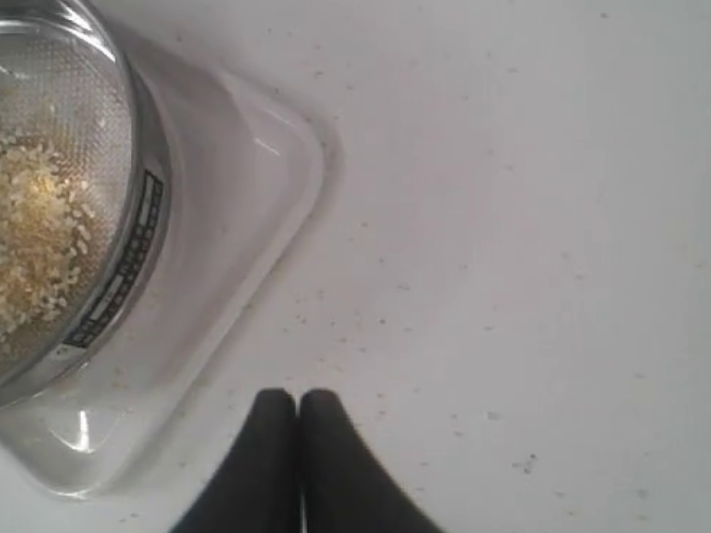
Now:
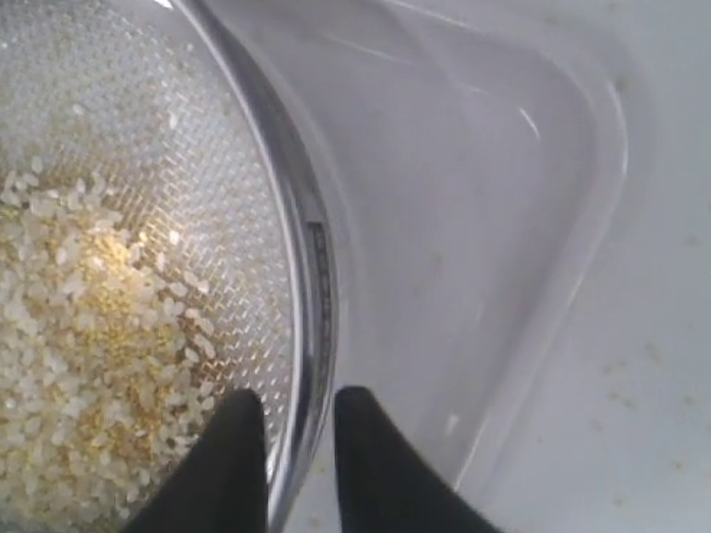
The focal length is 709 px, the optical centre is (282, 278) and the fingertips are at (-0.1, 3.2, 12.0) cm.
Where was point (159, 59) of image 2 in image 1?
[105, 92]
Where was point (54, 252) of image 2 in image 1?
[12, 177]
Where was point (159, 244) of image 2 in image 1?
[74, 187]
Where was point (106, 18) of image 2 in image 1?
[83, 64]
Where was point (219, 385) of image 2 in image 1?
[84, 270]
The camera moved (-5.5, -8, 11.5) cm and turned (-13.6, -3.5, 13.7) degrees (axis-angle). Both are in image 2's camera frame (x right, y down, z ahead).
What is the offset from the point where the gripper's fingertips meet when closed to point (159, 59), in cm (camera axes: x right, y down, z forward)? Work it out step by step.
Same point in image 1: (105, 92)
Lens distortion: small
Corrected for the turn = (105, 92) rotated by (13.6, 3.5, -13.7) degrees = (74, -49)
Disparity in y = -49 - 59 = -108 px
Pixels from centre = -49 - 278 = -327 px
Depth = (focal length * move down - pixels from centre * move ahead) / disparity = (709 * (-8) - (-327) * 11.5) / (-108) = (-5672 - (-3760.5)) / (-108) = -1911.5 / (-108) = 17.7 cm
Right of the camera = (x - centre x) * depth / focal length = (159 - 282) * 17.7 / 709 = -3.1 cm
Down from the camera = (y - centre y) * depth / focal length = (59 - 278) * 17.7 / 709 = -5.5 cm
From the fingertips = (right, down, depth) - fingertips = (-3.1, -5.5, 17.7) - (-0.1, 3.2, 12.0) = (-3.0, -8.7, 5.7) cm
Would closing now pinch that exact spot? no
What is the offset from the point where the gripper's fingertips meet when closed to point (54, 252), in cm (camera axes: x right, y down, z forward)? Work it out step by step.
Same point in image 1: (12, 177)
Lens distortion: small
Corrected for the turn = (12, 177) rotated by (13.6, 3.5, -13.7) degrees = (11, 68)
Disparity in y = 68 - 252 = -184 px
Pixels from centre = 68 - 278 = -210 px
Depth = (focal length * move down - pixels from centre * move ahead) / disparity = (709 * (-8) - (-210) * 11.5) / (-184) = (-5672 - (-2415)) / (-184) = -3257 / (-184) = 17.7 cm
Right of the camera = (x - centre x) * depth / focal length = (54 - 282) * 17.7 / 709 = -5.7 cm
Down from the camera = (y - centre y) * depth / focal length = (252 - 278) * 17.7 / 709 = -0.6 cm
From the fingertips = (right, down, depth) - fingertips = (-5.7, -0.6, 17.7) - (-0.1, 3.2, 12.0) = (-5.6, -3.8, 5.7) cm
Would closing now pinch that exact spot? no
